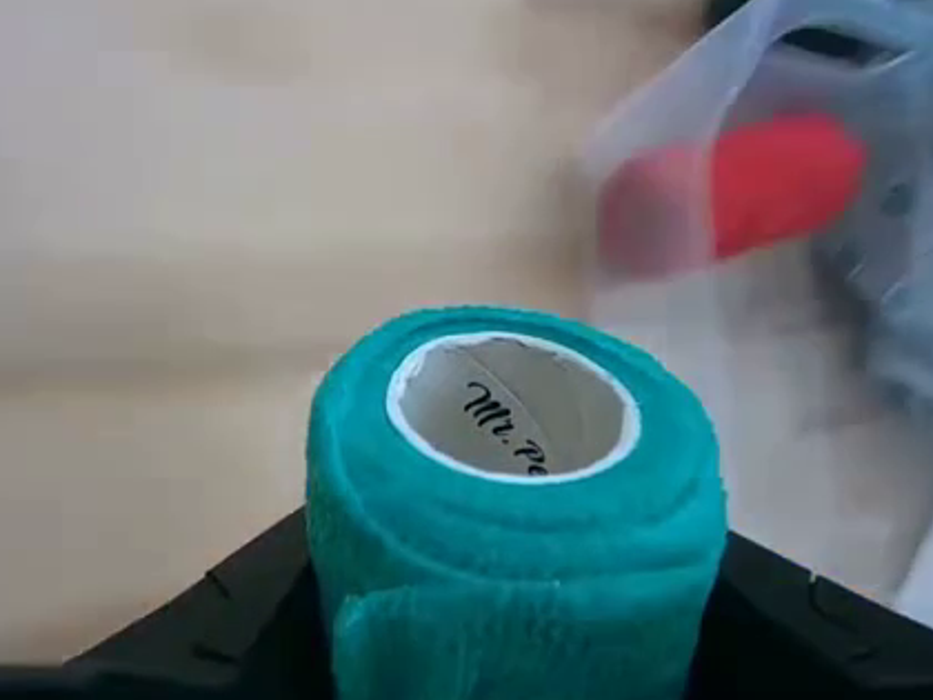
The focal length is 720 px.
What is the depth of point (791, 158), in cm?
20.9
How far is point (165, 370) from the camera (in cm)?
18.5
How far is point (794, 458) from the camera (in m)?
0.298
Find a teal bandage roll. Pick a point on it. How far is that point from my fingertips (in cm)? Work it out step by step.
Where the fingertips would meet: pixel (490, 513), depth ≈ 11.0 cm
Teal bandage roll: pixel (512, 503), depth ≈ 6.7 cm
Forward = object depth - fingertip depth = 6.7 - 11.0 = -4.3 cm
Right of the fingertips ≈ -0.2 cm
Down from the fingertips ≈ -0.8 cm
Distance = sqrt(forward^2 + right^2 + down^2) = sqrt((-4.3)^2 + (-0.2)^2 + (-0.8)^2) = 4.4 cm
